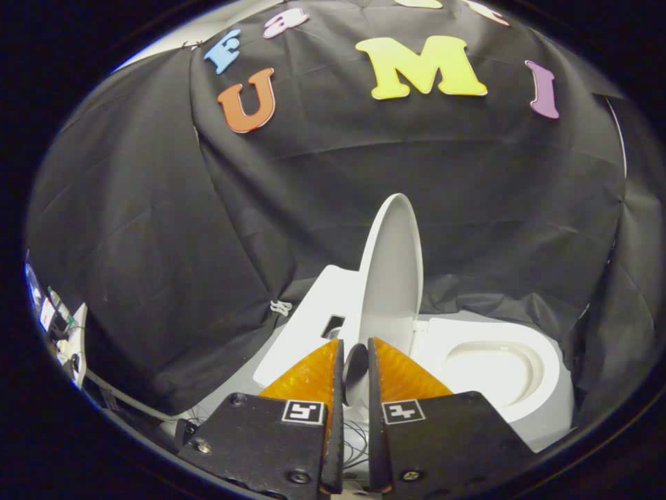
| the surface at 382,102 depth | 61 cm |
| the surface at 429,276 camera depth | 106 cm |
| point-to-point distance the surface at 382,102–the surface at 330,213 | 60 cm |
